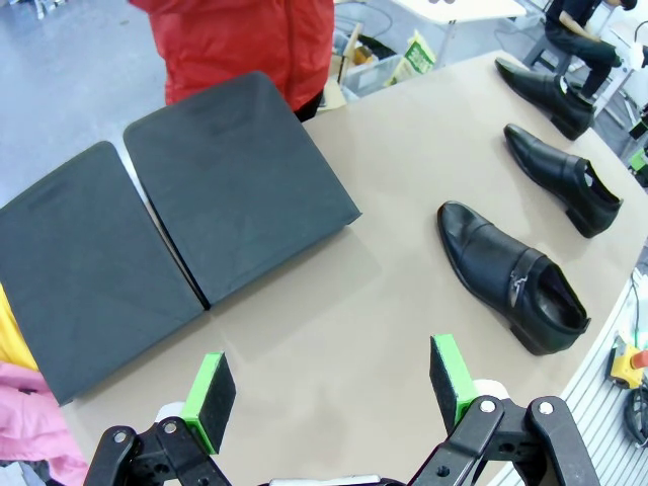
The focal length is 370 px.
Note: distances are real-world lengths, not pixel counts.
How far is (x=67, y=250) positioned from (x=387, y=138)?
50.7 centimetres

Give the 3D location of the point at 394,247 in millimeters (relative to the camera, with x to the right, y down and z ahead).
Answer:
(95, -2, 509)

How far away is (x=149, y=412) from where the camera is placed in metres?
0.374

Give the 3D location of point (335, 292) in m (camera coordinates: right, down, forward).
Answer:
(0.012, 0.055, 0.471)

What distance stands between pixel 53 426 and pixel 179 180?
24.34 inches

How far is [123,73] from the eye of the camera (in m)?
1.885

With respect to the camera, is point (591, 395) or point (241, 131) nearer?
point (241, 131)

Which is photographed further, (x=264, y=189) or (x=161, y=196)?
(x=264, y=189)

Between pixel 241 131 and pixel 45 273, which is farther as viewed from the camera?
pixel 241 131

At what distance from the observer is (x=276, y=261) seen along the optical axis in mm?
413

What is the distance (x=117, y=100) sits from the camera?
5.853 ft

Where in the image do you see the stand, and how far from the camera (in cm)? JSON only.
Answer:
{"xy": [96, 248], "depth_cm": 36.0}

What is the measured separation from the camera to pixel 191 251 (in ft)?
1.276

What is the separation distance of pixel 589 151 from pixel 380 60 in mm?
1569

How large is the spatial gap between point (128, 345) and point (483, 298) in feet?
1.484

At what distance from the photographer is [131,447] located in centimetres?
8.2

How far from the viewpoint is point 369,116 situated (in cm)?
61.4

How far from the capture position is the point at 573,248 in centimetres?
55.6
